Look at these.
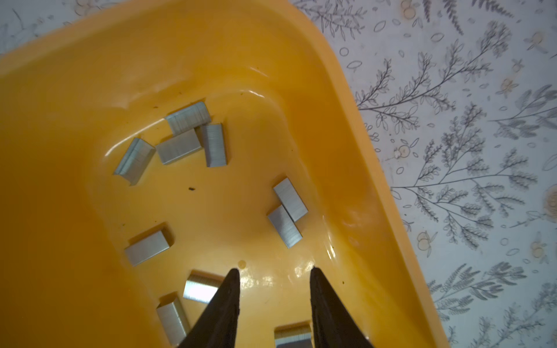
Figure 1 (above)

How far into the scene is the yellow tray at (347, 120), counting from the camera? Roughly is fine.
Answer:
Approx. 7cm
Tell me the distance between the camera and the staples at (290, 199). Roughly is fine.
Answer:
Approx. 13cm
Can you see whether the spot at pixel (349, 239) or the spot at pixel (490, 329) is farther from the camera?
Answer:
The spot at pixel (490, 329)
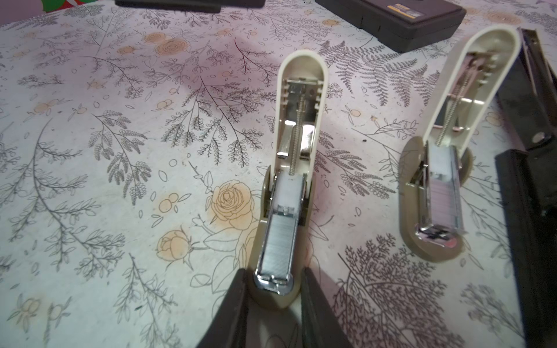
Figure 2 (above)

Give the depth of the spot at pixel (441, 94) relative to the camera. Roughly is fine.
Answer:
Approx. 11cm
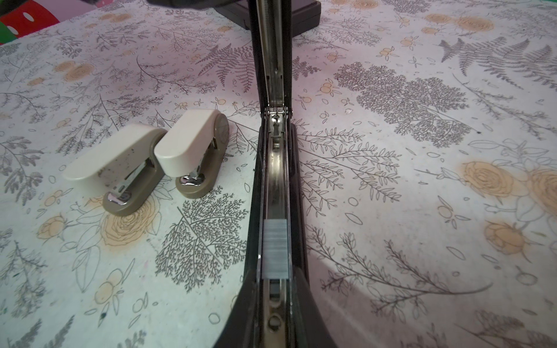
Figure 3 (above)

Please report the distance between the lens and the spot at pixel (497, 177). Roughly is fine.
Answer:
Approx. 13cm
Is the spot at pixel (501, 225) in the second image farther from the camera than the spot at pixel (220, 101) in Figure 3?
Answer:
No
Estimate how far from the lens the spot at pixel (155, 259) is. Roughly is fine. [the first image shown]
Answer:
Approx. 13cm
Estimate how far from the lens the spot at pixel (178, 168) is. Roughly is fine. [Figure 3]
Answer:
Approx. 12cm
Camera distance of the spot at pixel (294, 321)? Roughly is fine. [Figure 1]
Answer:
Approx. 14cm
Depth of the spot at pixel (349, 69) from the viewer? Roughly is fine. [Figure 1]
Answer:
Approx. 14cm
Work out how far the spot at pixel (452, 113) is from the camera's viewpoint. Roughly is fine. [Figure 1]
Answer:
Approx. 15cm
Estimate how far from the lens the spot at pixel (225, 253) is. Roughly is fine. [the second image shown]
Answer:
Approx. 11cm
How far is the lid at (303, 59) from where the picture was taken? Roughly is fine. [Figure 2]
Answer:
Approx. 8cm
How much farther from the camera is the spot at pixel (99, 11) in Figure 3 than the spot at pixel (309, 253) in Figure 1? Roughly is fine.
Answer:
27cm
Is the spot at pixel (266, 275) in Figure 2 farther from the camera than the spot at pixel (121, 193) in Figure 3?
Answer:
No
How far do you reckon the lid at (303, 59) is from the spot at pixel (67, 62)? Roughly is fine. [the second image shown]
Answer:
Approx. 30cm
